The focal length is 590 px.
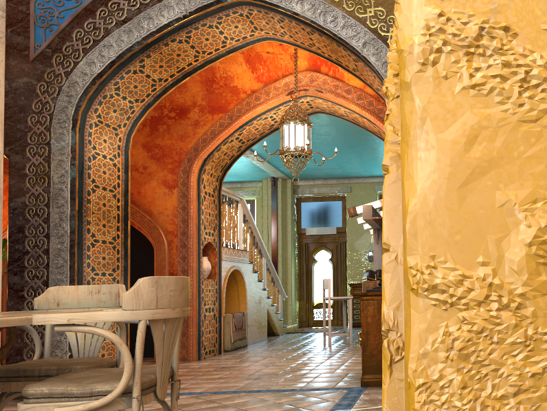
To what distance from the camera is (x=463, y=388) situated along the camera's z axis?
1.79 feet

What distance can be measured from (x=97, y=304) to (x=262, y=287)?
30.2 ft

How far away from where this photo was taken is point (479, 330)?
1.81 feet

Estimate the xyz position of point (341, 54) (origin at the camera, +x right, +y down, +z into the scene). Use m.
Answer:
(0.79, -1.82, 7.31)

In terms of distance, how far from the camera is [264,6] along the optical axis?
715 centimetres

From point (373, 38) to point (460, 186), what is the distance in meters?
6.34

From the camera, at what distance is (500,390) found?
54 centimetres

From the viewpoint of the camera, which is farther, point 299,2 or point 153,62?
point 153,62

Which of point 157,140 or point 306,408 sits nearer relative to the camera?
point 306,408

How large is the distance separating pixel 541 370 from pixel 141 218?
1039 centimetres

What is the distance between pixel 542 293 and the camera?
541 mm

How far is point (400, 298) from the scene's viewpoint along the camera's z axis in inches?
25.8

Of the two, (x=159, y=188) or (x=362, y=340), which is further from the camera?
(x=159, y=188)

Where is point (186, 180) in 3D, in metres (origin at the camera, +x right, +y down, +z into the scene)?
(-1.39, -0.39, 10.53)

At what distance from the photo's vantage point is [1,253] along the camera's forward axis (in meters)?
5.29

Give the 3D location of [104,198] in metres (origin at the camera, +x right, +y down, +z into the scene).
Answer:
(-1.96, -0.06, 7.90)

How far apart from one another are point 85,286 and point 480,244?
173 inches

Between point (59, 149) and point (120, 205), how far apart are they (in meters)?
1.12

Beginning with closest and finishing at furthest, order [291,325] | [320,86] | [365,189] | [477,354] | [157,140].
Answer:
[477,354], [320,86], [157,140], [291,325], [365,189]

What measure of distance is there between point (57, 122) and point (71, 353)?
8.37 feet

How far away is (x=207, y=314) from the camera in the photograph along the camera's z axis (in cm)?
1062

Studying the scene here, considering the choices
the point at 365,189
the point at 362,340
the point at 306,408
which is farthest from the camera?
the point at 365,189

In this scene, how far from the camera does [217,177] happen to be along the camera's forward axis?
11.3 metres
